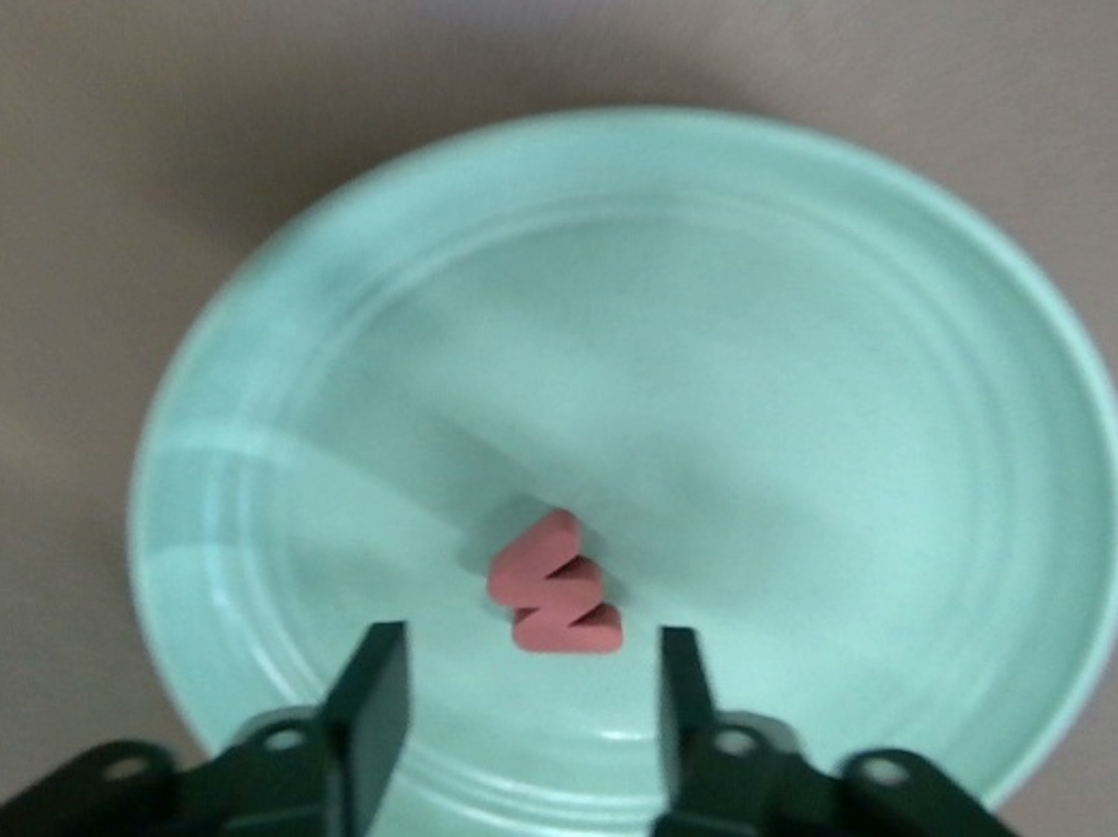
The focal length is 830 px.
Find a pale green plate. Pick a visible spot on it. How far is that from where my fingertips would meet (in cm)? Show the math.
Where the fingertips would meet: pixel (537, 671), depth ~ 16.4 cm
Pale green plate: pixel (827, 424), depth ~ 17.6 cm
Ahead = object depth - fingertip depth = 17.6 - 16.4 = 1.2 cm
Right of the fingertips ~ 6.1 cm
Down from the fingertips ~ -4.8 cm
Total distance = sqrt(ahead**2 + right**2 + down**2) = sqrt(1.2**2 + 6.1**2 + (-4.8)**2) = 7.9 cm
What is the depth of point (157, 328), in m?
0.17
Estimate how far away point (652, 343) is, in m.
0.17
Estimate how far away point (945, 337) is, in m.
0.16
